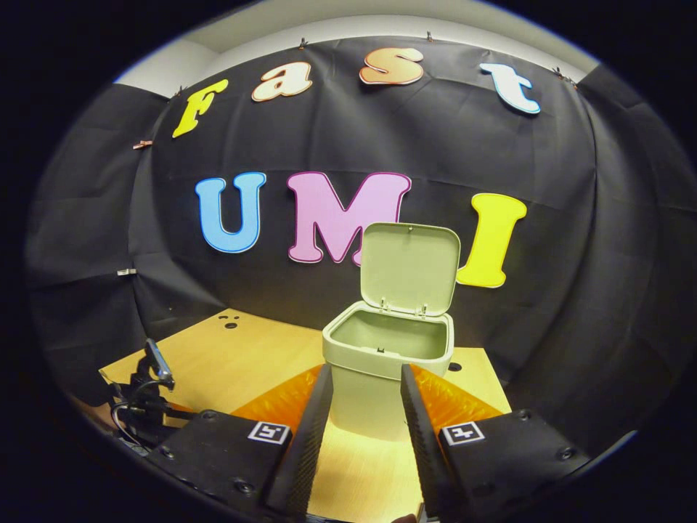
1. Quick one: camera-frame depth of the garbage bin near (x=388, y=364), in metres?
Around 0.275 m
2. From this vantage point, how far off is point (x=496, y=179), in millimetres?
Around 496 mm
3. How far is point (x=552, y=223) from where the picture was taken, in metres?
Around 0.473 m
